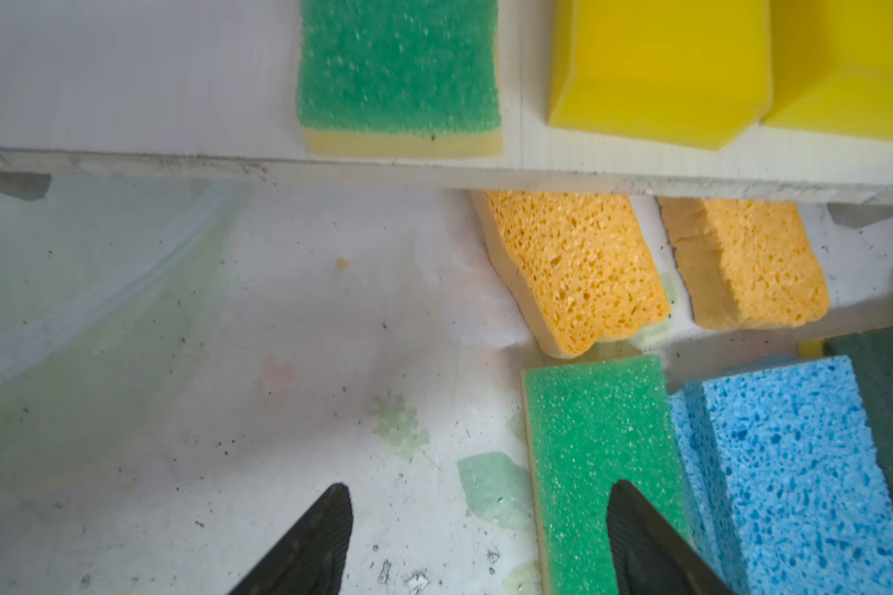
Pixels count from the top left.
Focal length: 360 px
is the green sponge located at (x=600, y=439) down or up from the yellow sponge located at (x=749, y=268) in the frame

down

Looking from the gripper camera, is the green-topped sponge located at (x=397, y=92) or the blue sponge located at (x=778, y=441) the one farther from the fingertips?

blue sponge

Which way do you shift the gripper sideways to widen the gap between it and the green sponge located at (x=600, y=439)?

left

Going by the photo, to move the green-topped sponge located at (x=397, y=92) to where the yellow sponge located at (x=749, y=268) is, would you go right or left?

right

To get to the green-topped sponge located at (x=397, y=92), which way along the depth axis does the yellow sponge located at (x=749, y=268) move, closer to the camera or farther from it?

closer

